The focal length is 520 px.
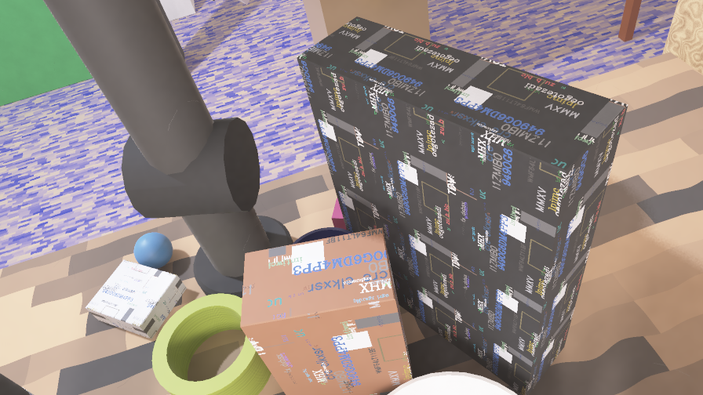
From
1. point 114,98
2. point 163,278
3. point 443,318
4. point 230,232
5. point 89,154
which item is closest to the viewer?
point 114,98

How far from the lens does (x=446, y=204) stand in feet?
1.108

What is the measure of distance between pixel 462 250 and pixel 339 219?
235 millimetres

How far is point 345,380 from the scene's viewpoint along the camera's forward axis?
1.341 ft

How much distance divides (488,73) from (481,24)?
1916 mm

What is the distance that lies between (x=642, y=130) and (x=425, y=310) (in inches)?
14.60

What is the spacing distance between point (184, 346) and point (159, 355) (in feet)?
0.119

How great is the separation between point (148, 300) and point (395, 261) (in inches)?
10.83

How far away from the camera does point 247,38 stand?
2.334 metres

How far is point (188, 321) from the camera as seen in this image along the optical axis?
50.5 centimetres

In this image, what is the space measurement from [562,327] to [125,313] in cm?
42.8

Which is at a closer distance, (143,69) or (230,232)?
(143,69)

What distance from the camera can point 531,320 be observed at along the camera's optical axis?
1.154 ft

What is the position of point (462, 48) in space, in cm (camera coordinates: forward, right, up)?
(197.2, 42.5, 56.9)

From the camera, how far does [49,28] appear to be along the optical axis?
2141 millimetres

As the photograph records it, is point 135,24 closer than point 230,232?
Yes

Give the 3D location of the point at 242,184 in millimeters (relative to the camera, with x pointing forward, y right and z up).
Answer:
(456, -97, 11)

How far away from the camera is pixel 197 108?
0.412m

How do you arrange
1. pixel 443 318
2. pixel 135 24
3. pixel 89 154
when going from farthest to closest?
pixel 89 154
pixel 443 318
pixel 135 24

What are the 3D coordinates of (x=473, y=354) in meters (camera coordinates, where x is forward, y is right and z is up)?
(0.463, 0.110, -0.141)

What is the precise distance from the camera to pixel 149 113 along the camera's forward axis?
38.4cm

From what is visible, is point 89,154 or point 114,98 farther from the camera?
point 89,154

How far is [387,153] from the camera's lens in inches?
13.82
